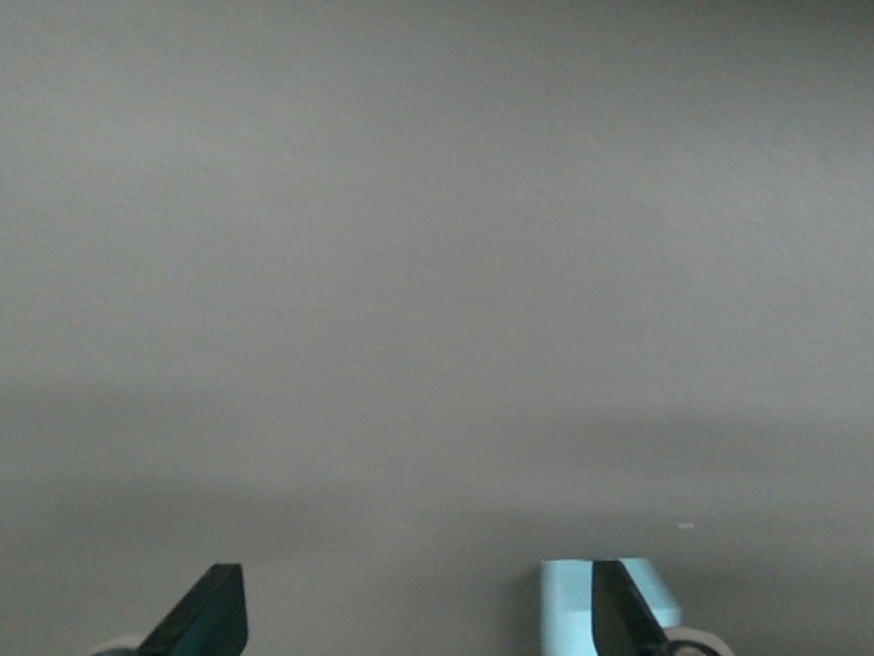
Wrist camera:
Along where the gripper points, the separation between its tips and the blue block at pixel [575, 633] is 6.2in.
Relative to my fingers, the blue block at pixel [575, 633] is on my right.
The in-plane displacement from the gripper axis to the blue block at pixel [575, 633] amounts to 3.0in right and 3.8in down.
